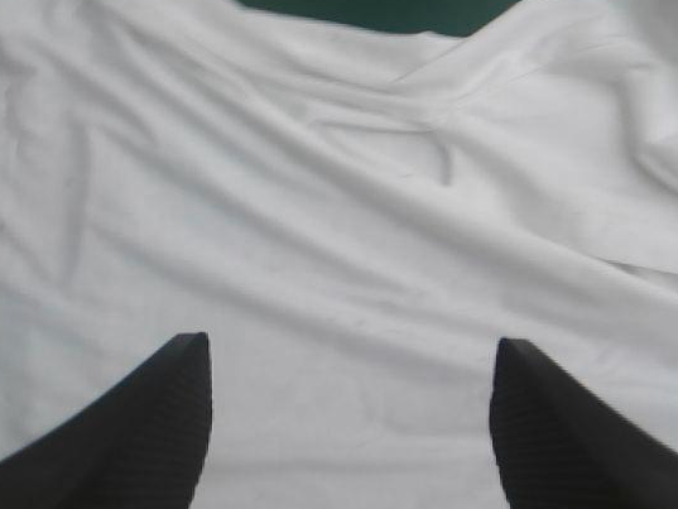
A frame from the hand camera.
Do you think pixel x=173, y=459 or pixel x=630, y=224 is closer to the camera?
A: pixel x=630, y=224
B: pixel x=173, y=459
B: pixel x=173, y=459

How much distance separates the camera from pixel x=491, y=3?
A: 0.60 meters
B: 0.40 meters
B: 0.40 meters

Find the distance between pixel x=456, y=438 and the camera.
A: 0.34 meters
B: 0.18 meters
A: 0.34 meters

What's the depth to pixel x=9, y=384?
A: 0.10 meters
B: 0.24 meters
C: 0.38 meters
D: 0.15 meters
C: 0.38 meters

What's the z-distance of pixel x=206, y=192 from the camera?
A: 0.39 meters
B: 0.77 meters
C: 0.20 meters
A: 0.39 meters

How far is pixel x=236, y=327 from me, looking through this camera?
A: 0.37 meters
B: 0.67 meters
A: 0.37 meters

Estimate the distance that separates pixel x=491, y=3 and pixel x=456, y=438.
A: 0.27 meters
B: 0.56 meters
C: 1.17 meters
A: 0.27 meters

